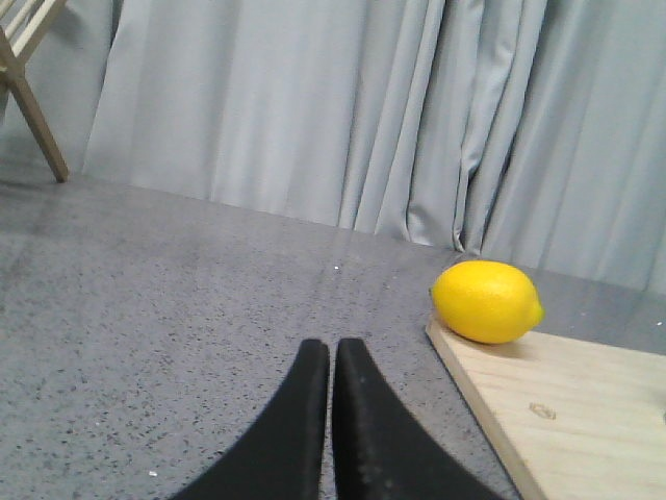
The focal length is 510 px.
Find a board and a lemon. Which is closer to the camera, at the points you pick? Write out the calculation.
Board: pixel (569, 411), depth ≈ 35.2 cm
Lemon: pixel (484, 299), depth ≈ 40.3 cm
Comparison: 35.2 < 40.3
Answer: board
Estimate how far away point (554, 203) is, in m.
0.849
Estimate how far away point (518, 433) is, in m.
0.311
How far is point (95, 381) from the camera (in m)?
0.297
